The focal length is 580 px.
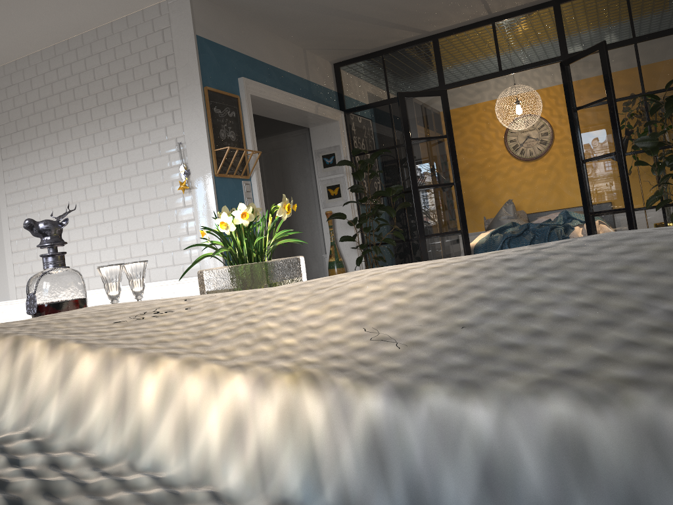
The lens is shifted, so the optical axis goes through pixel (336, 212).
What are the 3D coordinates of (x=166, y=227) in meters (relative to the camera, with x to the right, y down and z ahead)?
(-1.47, 0.13, 5.04)

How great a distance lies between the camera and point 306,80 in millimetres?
6680

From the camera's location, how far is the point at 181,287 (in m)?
5.01

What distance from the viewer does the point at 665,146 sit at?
5.84 m

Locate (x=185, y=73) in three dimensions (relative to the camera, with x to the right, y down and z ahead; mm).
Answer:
(-1286, -1183, 4938)

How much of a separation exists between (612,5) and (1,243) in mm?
6810

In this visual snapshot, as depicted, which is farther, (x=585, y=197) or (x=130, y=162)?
(x=585, y=197)

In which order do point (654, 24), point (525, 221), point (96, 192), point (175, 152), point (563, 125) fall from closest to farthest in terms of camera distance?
point (175, 152)
point (96, 192)
point (654, 24)
point (525, 221)
point (563, 125)

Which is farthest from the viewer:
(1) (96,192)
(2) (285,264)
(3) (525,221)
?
(3) (525,221)

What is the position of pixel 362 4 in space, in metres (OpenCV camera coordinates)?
(0.26, -2.04, 5.72)

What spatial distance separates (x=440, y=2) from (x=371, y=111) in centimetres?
169

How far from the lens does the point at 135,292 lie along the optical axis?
6.06ft

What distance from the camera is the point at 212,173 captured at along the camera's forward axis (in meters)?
4.83

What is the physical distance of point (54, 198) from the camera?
5644mm

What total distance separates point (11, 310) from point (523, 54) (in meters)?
6.09

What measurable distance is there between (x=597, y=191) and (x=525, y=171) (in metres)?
3.03

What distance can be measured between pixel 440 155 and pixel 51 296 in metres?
5.54

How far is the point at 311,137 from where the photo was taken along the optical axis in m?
7.43

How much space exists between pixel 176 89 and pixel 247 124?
2.34ft

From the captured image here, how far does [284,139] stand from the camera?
8015 mm

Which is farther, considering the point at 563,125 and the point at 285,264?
the point at 563,125

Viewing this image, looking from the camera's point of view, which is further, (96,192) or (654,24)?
(654,24)

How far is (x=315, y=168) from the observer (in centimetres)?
741
